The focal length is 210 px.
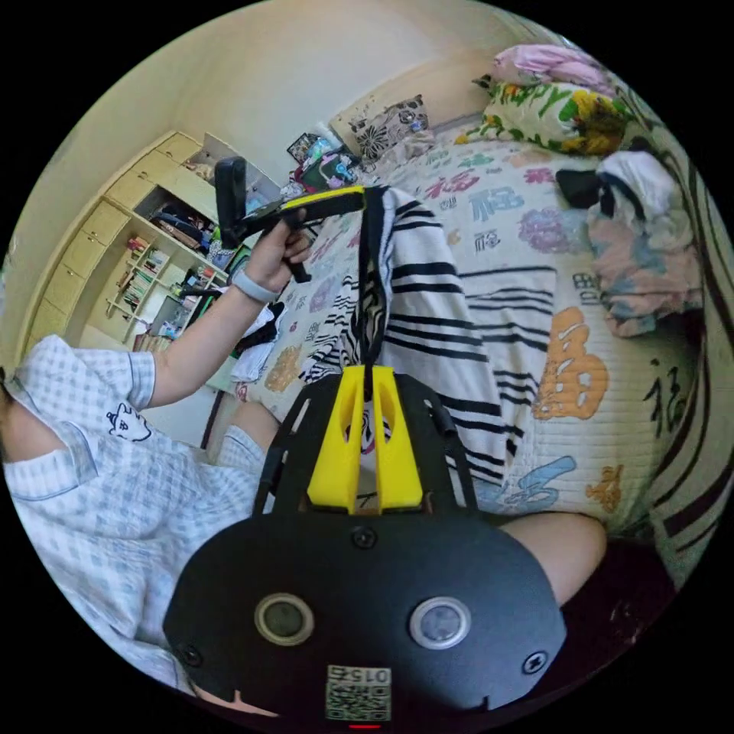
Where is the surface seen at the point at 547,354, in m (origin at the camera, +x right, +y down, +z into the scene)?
(0.275, -0.033, 0.261)

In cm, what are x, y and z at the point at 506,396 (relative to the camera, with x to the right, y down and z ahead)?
(20.7, 3.0, 28.1)

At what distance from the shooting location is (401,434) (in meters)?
0.079

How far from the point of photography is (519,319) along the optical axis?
0.304 meters

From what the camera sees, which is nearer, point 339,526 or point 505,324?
point 339,526

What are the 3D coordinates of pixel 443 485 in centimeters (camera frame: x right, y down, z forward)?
(2.5, 3.5, 6.2)

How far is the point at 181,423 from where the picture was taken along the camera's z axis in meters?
2.561

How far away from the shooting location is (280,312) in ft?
3.218

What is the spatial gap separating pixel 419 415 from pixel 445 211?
757 mm

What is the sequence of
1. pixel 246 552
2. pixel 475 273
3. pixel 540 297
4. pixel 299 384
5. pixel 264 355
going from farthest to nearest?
pixel 264 355, pixel 299 384, pixel 475 273, pixel 540 297, pixel 246 552

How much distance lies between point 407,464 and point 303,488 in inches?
1.39

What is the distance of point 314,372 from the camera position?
0.609m

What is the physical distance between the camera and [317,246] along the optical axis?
1.214 meters

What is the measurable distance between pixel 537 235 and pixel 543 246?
0.146 feet

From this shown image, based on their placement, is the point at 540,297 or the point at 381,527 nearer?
the point at 381,527

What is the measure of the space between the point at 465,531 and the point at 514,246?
543 mm

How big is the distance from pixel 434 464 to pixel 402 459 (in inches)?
0.45

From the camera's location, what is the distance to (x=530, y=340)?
0.281m

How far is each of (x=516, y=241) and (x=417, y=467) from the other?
54.8 cm

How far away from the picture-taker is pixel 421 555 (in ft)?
0.134

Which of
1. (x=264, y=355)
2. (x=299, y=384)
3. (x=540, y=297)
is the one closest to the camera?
(x=540, y=297)

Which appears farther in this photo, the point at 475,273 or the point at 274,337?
the point at 274,337

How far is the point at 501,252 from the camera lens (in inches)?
14.79
